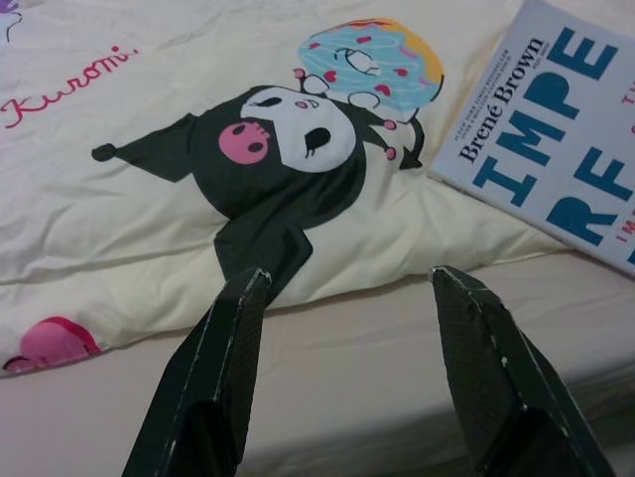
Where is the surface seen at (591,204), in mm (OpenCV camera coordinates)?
(192, -26, 288)

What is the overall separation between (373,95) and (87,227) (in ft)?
0.792

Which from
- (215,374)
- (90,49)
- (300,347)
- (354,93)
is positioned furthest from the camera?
(90,49)

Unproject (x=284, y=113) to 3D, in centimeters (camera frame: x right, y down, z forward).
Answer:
(-2.9, -10.1, 32.3)

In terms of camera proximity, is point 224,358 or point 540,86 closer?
point 224,358

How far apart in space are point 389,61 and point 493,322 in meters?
0.328

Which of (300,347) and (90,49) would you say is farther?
(90,49)

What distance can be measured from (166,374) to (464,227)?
0.851 ft

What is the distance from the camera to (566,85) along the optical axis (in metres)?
0.292

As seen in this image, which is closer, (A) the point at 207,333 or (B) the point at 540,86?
(A) the point at 207,333

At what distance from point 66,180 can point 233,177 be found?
0.130 m

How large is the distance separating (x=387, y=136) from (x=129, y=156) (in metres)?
0.200

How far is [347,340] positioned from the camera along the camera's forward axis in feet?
0.930

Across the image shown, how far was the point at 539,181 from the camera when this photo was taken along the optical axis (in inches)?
11.65

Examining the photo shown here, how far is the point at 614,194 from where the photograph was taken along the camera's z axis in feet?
0.933

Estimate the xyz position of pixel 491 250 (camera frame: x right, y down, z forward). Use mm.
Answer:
(125, 7, 298)

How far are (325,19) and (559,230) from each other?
0.940 feet

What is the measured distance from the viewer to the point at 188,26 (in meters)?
0.411

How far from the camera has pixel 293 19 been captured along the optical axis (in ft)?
1.318

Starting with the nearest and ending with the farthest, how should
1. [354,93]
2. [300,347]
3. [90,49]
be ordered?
1. [300,347]
2. [354,93]
3. [90,49]

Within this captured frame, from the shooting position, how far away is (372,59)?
1.176ft

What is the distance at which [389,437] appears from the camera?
279mm

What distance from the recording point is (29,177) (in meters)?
0.316
